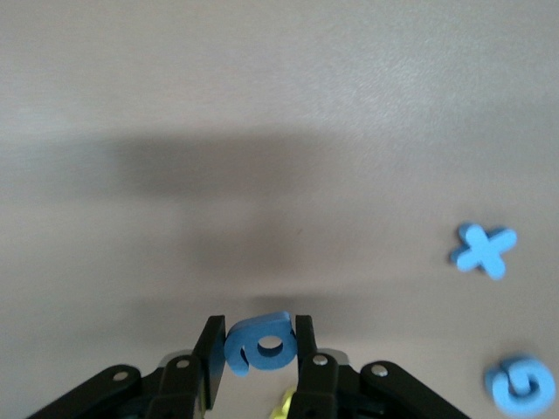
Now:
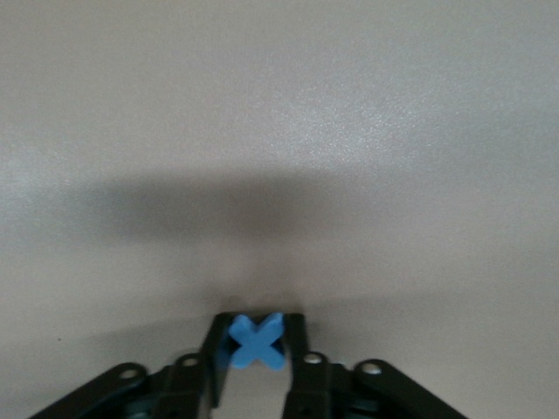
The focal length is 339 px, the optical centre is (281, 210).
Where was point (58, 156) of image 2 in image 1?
[338, 47]
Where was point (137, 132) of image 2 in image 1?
[422, 30]
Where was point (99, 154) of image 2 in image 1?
[379, 50]
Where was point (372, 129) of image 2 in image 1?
out of view
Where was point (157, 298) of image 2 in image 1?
[406, 199]
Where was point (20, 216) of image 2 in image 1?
[288, 105]
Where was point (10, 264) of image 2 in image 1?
[269, 154]
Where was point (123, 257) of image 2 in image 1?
[382, 156]
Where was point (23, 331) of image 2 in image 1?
[271, 220]
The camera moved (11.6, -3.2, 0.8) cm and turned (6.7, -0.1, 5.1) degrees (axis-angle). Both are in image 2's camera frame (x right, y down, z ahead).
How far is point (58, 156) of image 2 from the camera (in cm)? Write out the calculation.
Match in image 1: (338, 47)
Lens distortion: small
Corrected for the turn = (338, 47) rotated by (-6.7, 0.1, -5.1) degrees = (324, 89)
Shift in x = 324 - 58 = 266 px
Pixels from centre = 324 - 281 = 43 px
Depth = (focal length * move right - pixels from centre * move ahead) / shift = (339 * 11.6 - 43 * 0.8) / 266 = (3932.4 - 34.4) / 266 = 3898 / 266 = 14.7 cm
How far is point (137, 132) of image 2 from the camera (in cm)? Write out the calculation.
Match in image 1: (422, 30)
Lens distortion: small
Corrected for the turn = (422, 30) rotated by (-6.7, 0.1, -5.1) degrees = (401, 67)
Shift in x = 401 - 137 = 264 px
Pixels from centre = 401 - 281 = 120 px
Depth = (focal length * move right - pixels from centre * move ahead) / shift = (339 * 11.6 - 120 * 0.8) / 264 = (3932.4 - 96) / 264 = 3836.4 / 264 = 14.5 cm
